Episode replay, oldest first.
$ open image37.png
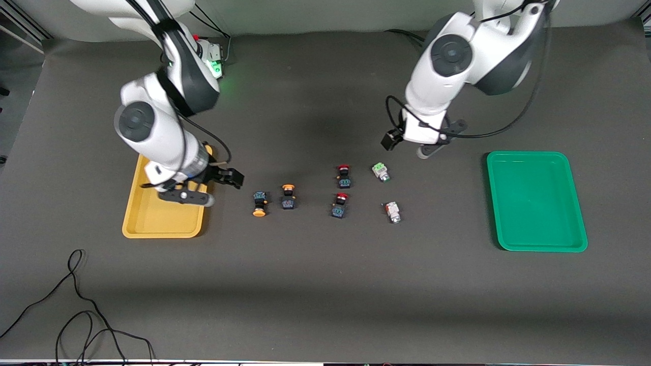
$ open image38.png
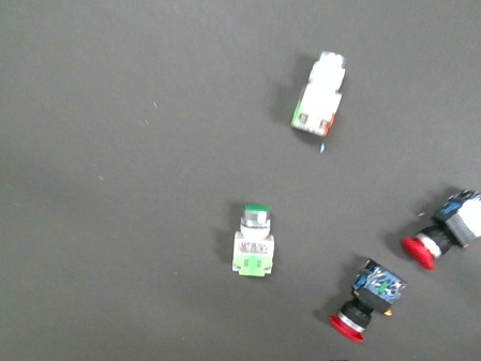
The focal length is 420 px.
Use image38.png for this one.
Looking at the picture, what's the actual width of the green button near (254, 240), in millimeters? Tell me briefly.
Close to 36 millimetres.
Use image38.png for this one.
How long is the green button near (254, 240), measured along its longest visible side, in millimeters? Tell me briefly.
Probably 66 millimetres.
